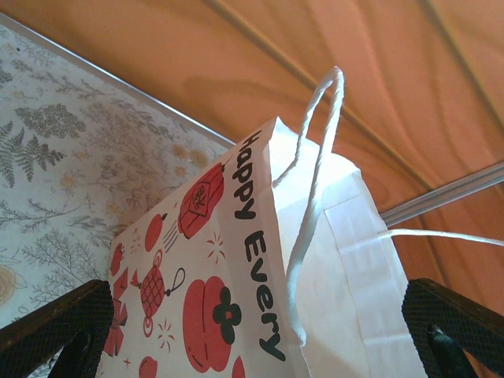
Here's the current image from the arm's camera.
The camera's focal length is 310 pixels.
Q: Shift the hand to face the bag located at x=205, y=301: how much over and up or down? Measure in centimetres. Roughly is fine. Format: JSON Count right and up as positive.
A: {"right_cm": -3, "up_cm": -8}
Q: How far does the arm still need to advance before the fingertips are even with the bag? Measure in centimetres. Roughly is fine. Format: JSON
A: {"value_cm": 7}
